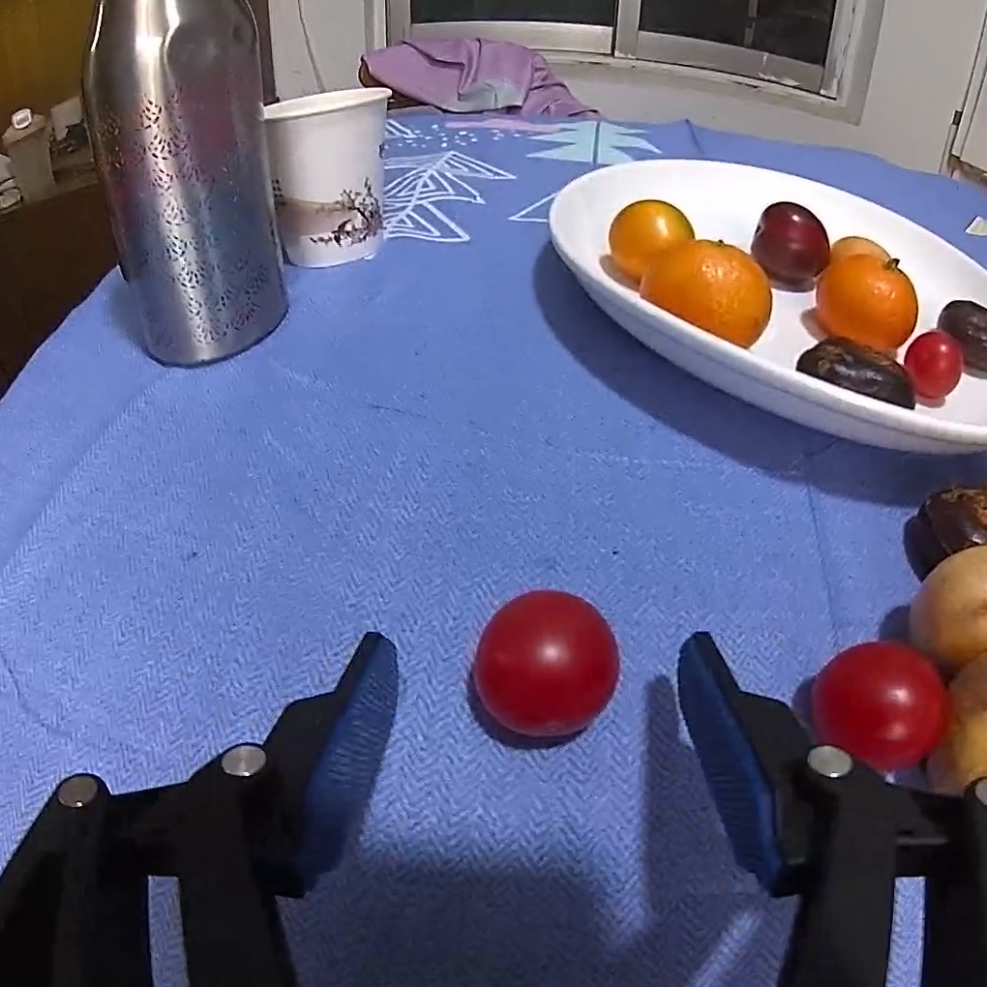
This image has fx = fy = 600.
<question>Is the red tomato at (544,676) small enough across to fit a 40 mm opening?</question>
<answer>Yes.</answer>
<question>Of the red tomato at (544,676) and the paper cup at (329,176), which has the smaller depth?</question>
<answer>red tomato</answer>
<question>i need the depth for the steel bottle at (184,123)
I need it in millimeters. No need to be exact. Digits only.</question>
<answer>147</answer>
